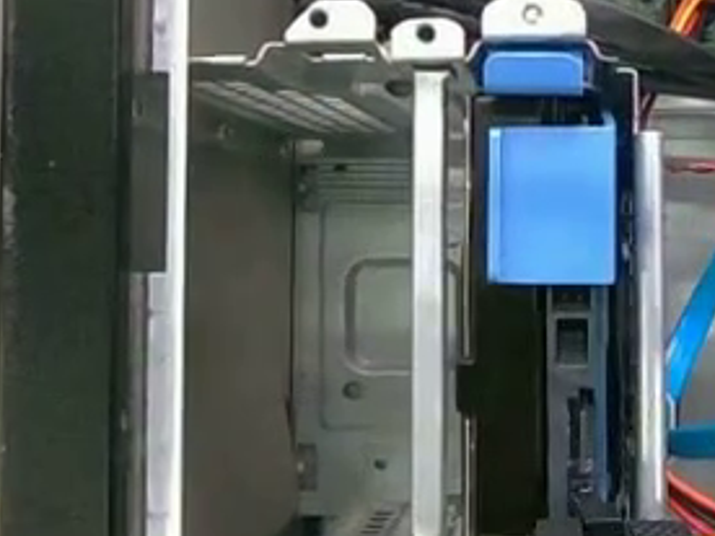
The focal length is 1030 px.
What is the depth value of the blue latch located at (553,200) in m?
Approx. 0.167 m
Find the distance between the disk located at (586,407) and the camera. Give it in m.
Approx. 0.174 m
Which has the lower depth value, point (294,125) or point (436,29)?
Point (436,29)
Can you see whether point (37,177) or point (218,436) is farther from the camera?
Point (218,436)
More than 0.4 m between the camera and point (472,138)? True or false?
False
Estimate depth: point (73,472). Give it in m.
Approx. 0.168 m
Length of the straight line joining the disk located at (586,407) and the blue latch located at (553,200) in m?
Approx. 0.036 m
